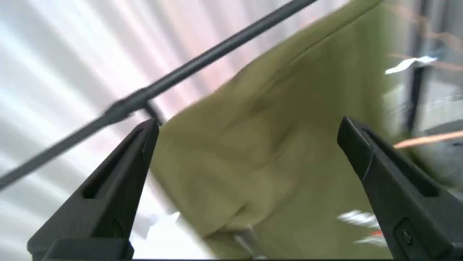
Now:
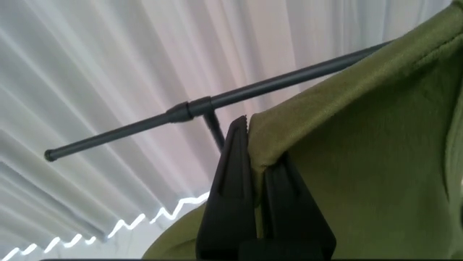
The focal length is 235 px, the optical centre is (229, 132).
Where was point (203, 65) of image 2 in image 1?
[137, 78]
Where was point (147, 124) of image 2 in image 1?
[83, 132]
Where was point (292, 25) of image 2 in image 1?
[212, 20]
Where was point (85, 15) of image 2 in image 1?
out of view
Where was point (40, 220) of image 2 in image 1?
out of view
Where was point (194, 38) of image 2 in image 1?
[120, 53]
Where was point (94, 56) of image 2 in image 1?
[11, 95]
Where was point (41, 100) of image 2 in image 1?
out of view
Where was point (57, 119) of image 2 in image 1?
out of view
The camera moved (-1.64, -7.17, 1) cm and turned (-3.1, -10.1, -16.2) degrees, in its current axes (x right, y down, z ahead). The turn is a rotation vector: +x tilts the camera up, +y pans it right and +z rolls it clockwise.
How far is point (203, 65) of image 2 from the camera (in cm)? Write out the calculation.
In image 1: (137, 78)
Lens distortion: small
Without the rotation = (137, 78) rotated by (3.1, 10.1, 16.2) degrees = (200, 50)
Disparity in y = 50 − 65 = -15 px
Pixels from centre = 50 − 132 = -82 px
Depth = (focal length × move down − pixels from centre × move ahead) ÷ disparity = (235 × (-7.17) − (-82) × 1) ÷ (-15) = (-1684.95 − (-82)) ÷ (-15) = -1602.95 ÷ (-15) = 106.9 cm
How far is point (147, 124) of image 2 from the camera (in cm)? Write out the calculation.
In image 1: (83, 132)
Lens distortion: small
Without the rotation = (83, 132) rotated by (3.1, 10.1, 16.2) degrees = (141, 88)
Disparity in y = 88 − 124 = -36 px
Pixels from centre = 88 − 132 = -44 px
Depth = (focal length × move down − pixels from centre × move ahead) ÷ disparity = (235 × (-7.17) − (-44) × 1) ÷ (-36) = (-1684.95 − (-44)) ÷ (-36) = -1640.95 ÷ (-36) = 45.6 cm
